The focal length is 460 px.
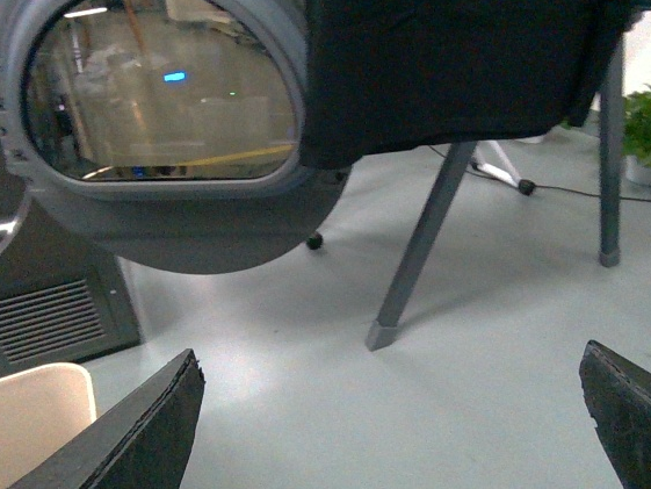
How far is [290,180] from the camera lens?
650 millimetres

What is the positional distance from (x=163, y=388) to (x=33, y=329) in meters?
0.911

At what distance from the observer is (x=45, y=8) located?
535 mm

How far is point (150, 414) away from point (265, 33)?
0.542 meters

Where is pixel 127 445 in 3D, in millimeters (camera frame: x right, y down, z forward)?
(-31, 31, 72)

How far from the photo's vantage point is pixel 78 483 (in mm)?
64

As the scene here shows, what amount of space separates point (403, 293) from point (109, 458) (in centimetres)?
82.0

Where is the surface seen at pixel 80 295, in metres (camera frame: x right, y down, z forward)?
(-0.443, 0.093, 0.847)

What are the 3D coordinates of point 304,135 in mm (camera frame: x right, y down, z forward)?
(-25, -133, 569)

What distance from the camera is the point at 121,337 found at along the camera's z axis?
2.942 ft

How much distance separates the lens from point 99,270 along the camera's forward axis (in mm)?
846

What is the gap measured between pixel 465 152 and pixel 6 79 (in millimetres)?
621

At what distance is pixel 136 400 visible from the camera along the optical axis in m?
0.081

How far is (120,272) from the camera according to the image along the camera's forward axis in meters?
0.856

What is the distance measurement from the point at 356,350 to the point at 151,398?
810mm

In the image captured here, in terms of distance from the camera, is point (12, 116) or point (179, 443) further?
point (12, 116)

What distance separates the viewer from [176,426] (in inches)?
3.41

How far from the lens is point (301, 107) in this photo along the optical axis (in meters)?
0.578

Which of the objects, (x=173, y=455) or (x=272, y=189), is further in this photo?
(x=272, y=189)

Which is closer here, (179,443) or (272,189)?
(179,443)
